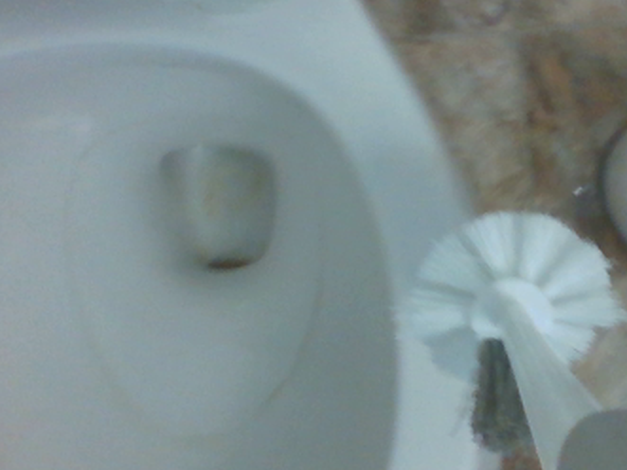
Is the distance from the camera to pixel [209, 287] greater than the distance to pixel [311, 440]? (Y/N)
Y
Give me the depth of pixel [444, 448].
~52.0 centimetres
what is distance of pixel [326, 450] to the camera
~64.7 centimetres
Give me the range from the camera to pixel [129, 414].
~72.8 centimetres
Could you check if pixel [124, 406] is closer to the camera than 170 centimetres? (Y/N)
Y
